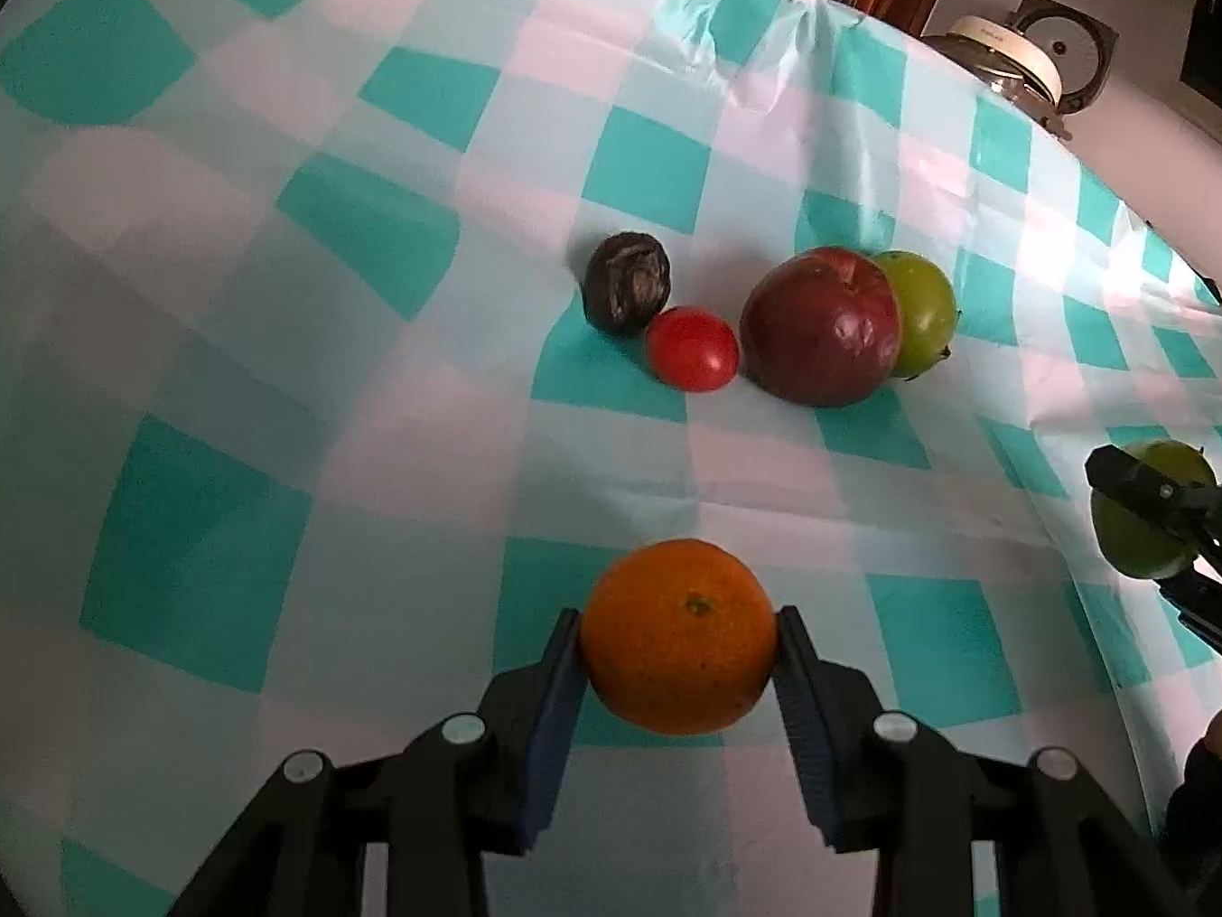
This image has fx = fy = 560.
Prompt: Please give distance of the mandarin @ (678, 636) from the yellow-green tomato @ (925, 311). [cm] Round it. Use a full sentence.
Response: From the mandarin @ (678, 636) to the yellow-green tomato @ (925, 311) it is 20 centimetres.

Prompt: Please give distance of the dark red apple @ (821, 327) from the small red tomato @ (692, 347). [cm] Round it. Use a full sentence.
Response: From the dark red apple @ (821, 327) to the small red tomato @ (692, 347) it is 5 centimetres.

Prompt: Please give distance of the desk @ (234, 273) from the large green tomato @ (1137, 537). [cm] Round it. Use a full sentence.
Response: From the desk @ (234, 273) to the large green tomato @ (1137, 537) it is 29 centimetres.

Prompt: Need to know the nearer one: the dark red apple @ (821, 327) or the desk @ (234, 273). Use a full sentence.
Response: Out of the dark red apple @ (821, 327) and the desk @ (234, 273), closest to the camera is the desk.

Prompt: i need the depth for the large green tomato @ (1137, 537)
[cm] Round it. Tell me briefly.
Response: The depth of the large green tomato @ (1137, 537) is 16 centimetres.

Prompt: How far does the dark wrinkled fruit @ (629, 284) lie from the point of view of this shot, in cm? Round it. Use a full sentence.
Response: Looking through the camera, the dark wrinkled fruit @ (629, 284) is about 20 centimetres away.

